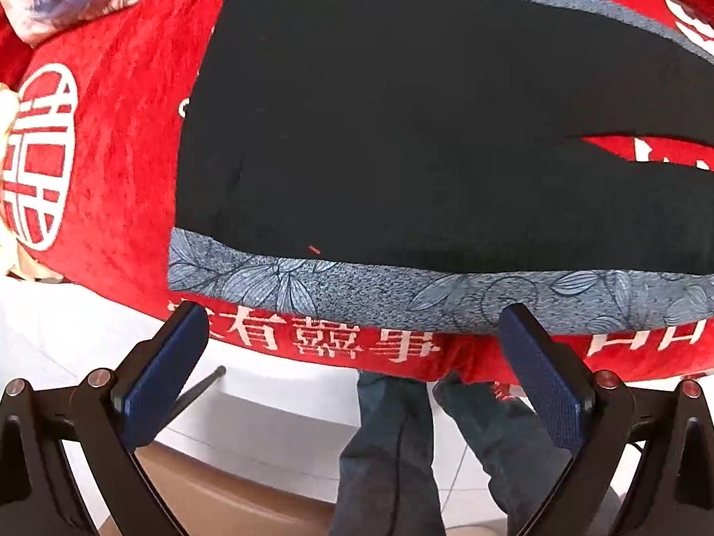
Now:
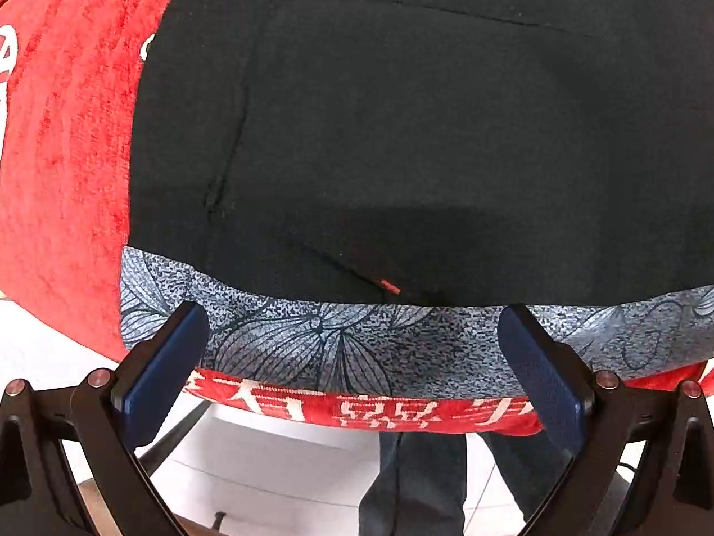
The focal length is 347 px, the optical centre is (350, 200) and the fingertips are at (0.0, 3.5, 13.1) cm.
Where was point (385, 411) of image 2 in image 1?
[324, 338]
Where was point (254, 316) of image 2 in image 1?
[244, 265]
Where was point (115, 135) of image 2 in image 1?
[166, 161]
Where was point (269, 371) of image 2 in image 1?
[250, 296]
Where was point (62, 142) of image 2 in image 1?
[126, 163]
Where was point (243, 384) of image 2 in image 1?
[237, 316]
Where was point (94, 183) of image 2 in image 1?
[151, 191]
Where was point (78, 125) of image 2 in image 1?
[138, 153]
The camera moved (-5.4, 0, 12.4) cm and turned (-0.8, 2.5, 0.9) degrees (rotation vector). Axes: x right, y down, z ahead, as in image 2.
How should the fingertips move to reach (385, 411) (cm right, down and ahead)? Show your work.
In image 1: (324, 338)
Lens distortion: too large to triangulate
Depth ≈ 17.4 cm
Right of the camera ≈ 2.1 cm
Down from the camera ≈ 12.3 cm
From the fingertips = (right, down, depth) - fingertips = (2.1, 12.3, 17.4) - (0.0, 3.5, 13.1) = (2.1, 8.8, 4.3) cm
Between the fingers? no
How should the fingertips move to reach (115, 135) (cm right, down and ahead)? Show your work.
In image 1: (166, 161)
Lens distortion: too large to triangulate
Depth ≈ 16.4 cm
Right of the camera ≈ -13.5 cm
Down from the camera ≈ -3.7 cm
From the fingertips = (right, down, depth) - fingertips = (-13.5, -3.7, 16.4) - (0.0, 3.5, 13.1) = (-13.5, -7.2, 3.3) cm
Between the fingers? no
